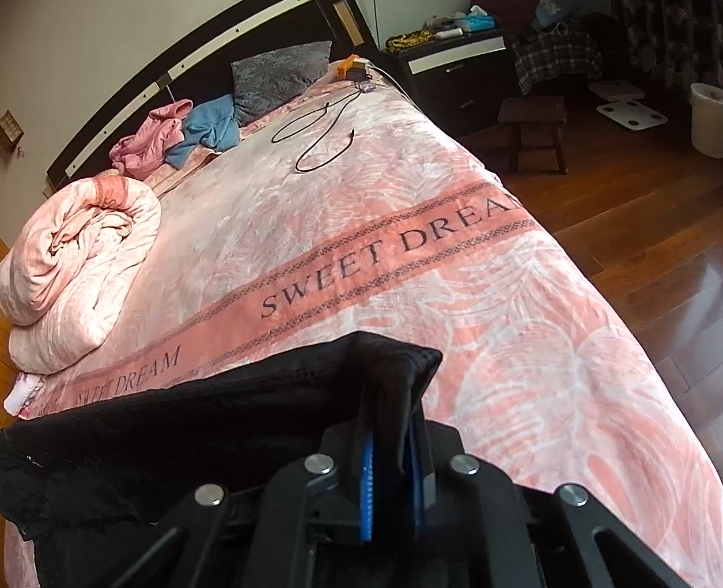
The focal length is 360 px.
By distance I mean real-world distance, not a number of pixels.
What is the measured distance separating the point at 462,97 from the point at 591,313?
1.393 m

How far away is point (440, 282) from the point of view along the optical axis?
1.303ft

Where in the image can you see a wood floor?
(706, 290)

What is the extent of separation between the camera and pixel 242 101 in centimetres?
128.8

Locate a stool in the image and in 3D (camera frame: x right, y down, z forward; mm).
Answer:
(533, 123), at (588, -608, 1032)

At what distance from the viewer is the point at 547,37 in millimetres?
1196

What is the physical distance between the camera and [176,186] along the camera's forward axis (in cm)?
125.4

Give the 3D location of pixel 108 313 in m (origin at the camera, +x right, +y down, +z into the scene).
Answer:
(-0.655, 0.040, 0.741)

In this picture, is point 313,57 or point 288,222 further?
point 313,57

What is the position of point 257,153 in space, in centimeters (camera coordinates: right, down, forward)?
(-33.0, -43.7, 101.1)

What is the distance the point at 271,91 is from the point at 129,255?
86.9cm

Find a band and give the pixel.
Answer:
[389, 256]

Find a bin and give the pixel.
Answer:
(712, 117)

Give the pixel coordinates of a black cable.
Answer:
(320, 135)

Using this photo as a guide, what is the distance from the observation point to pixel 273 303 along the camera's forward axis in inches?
19.24

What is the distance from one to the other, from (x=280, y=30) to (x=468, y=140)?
1035 mm

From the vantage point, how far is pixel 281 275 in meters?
0.523

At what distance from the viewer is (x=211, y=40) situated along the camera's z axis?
126.3 cm

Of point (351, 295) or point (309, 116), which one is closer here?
point (351, 295)

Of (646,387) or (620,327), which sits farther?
(620,327)

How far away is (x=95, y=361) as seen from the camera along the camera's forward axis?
2.214 ft

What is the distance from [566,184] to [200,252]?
45.58 inches
